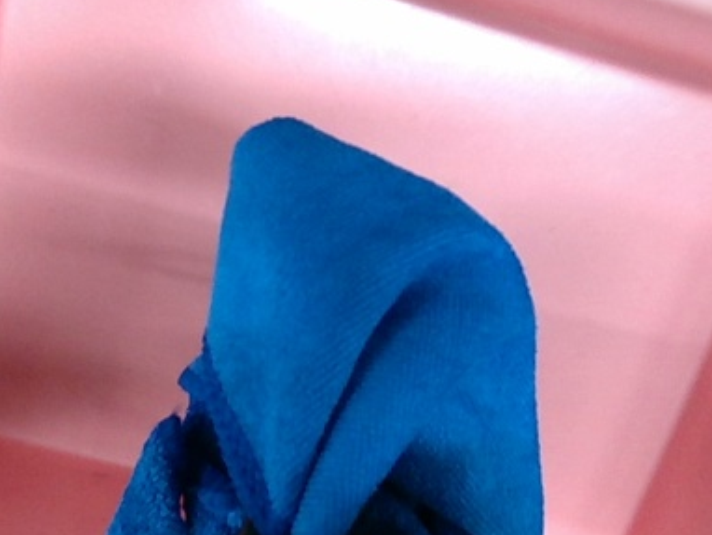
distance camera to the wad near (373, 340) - 136 mm.
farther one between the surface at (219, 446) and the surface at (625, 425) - The surface at (625, 425).
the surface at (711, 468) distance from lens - 278 mm.
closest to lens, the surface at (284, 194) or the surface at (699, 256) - The surface at (284, 194).
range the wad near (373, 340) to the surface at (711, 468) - 205 mm.
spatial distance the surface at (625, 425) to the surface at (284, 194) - 207 mm.
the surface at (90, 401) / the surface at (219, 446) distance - 161 mm.
